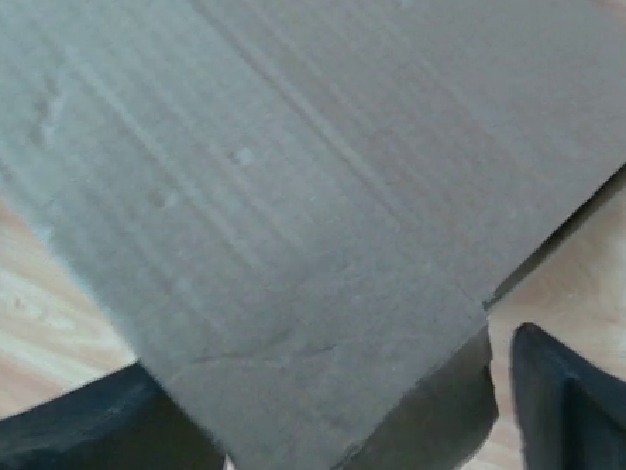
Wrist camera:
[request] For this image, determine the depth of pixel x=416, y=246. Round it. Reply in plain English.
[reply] Roughly 10cm.
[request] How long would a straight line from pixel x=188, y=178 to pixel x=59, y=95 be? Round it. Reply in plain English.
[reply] My estimate is 3cm.
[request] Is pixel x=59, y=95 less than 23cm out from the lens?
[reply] Yes.
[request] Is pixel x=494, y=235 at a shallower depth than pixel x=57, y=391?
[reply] Yes.
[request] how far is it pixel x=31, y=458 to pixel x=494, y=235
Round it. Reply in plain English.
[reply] That's roughly 8cm.
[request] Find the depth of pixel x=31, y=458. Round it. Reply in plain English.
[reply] 7cm from the camera.
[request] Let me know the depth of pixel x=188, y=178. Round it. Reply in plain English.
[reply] I'd estimate 11cm.
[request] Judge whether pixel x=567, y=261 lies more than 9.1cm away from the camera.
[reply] Yes.
